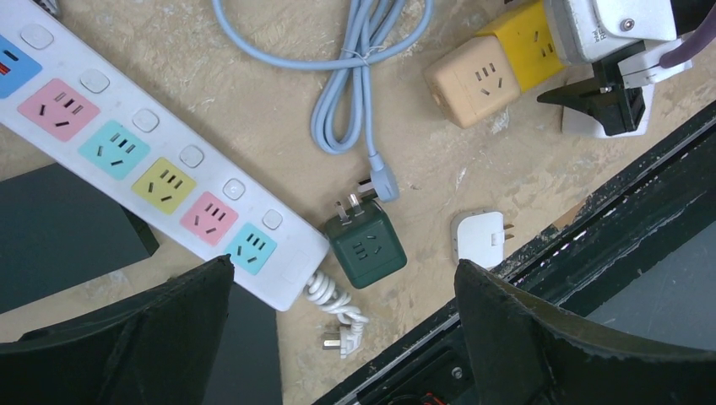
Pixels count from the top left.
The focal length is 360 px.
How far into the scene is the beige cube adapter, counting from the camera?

About 11.6 inches from the camera.

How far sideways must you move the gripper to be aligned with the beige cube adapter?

Around 3.8 inches to the right.

